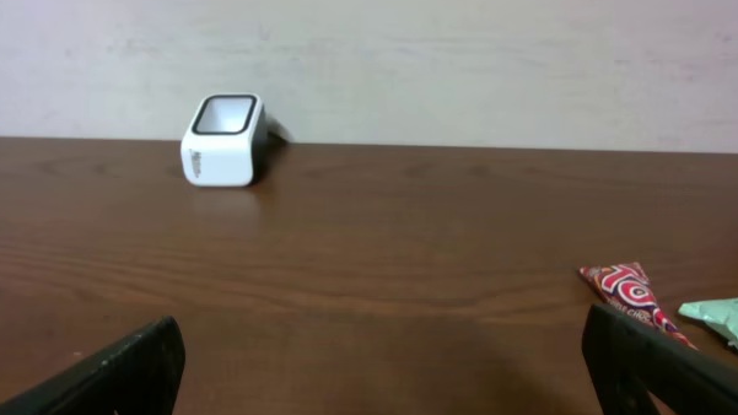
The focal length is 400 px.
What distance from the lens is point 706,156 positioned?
567 millimetres

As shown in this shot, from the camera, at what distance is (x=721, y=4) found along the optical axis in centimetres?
47.0

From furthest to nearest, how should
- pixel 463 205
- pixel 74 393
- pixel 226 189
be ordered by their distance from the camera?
pixel 226 189
pixel 463 205
pixel 74 393

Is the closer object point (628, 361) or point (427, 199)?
point (628, 361)

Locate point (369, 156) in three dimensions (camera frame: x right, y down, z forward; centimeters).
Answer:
(0.0, -7.5, 58.6)

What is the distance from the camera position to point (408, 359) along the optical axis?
0.289 m

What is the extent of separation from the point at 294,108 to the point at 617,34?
1.475 ft

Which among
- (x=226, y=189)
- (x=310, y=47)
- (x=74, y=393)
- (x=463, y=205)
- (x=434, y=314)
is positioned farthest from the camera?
(x=310, y=47)

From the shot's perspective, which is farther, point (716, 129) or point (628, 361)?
point (716, 129)

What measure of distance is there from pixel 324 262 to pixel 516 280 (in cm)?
17.8

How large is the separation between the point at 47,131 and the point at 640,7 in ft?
2.970

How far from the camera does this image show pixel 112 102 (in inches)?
24.59

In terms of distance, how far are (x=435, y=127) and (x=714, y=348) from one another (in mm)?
408

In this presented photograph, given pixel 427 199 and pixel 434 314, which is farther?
pixel 427 199

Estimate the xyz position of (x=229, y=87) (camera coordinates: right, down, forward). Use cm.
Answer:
(-20.8, -17.8, 59.2)

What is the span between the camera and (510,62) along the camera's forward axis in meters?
0.532

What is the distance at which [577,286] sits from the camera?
13.72 inches

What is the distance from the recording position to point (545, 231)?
41.9 cm

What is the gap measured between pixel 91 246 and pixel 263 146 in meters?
0.238

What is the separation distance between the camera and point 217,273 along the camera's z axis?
1.223 ft

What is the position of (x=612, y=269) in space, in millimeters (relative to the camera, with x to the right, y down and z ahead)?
(208, 53, 337)

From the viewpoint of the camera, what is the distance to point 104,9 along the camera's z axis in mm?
548

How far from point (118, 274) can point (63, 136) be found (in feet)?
1.461
